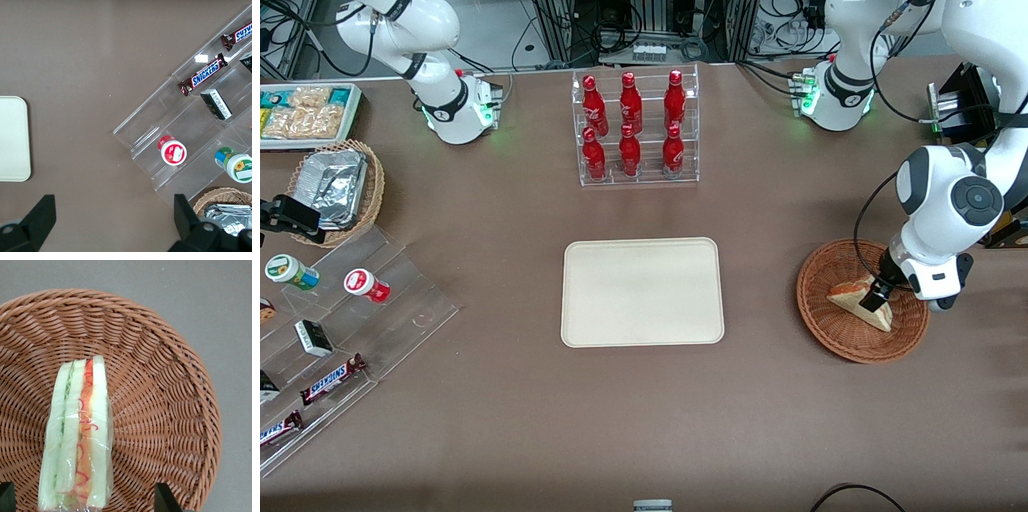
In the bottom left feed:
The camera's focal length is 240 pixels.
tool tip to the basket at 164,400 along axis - 11.7 centimeters
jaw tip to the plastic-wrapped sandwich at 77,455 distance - 2.3 centimeters
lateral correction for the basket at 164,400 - right
